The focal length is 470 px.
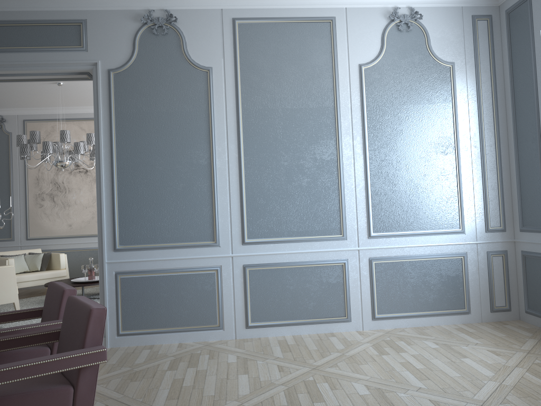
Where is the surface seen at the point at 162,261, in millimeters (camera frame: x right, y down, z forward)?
(-847, 524, 3690)

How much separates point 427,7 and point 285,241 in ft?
7.57

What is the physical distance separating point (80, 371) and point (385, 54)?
325 centimetres

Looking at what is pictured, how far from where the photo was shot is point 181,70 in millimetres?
3764

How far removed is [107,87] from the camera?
3.71 metres

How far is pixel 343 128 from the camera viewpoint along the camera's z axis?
385 centimetres

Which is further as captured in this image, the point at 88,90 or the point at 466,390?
the point at 88,90

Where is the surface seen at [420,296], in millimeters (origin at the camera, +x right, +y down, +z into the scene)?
(1229, 832, 3844)

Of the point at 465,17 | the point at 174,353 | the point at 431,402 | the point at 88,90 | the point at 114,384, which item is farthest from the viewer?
the point at 88,90

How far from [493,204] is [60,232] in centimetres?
604

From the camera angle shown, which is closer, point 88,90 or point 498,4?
point 498,4

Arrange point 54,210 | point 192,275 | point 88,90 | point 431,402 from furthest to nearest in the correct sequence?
1. point 54,210
2. point 88,90
3. point 192,275
4. point 431,402

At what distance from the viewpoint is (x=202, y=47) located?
3.78 metres

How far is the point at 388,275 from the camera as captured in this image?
151 inches

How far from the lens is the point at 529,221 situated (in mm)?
3727

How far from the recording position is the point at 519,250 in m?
3.87

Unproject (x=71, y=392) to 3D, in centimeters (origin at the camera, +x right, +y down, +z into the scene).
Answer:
(-80, 80, 189)

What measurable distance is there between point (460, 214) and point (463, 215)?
0.03 meters

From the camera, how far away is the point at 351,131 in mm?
3860

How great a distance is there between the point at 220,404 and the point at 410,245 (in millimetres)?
2109

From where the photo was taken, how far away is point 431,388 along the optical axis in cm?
253

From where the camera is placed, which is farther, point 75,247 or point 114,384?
point 75,247

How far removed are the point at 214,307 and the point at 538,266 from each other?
8.35ft
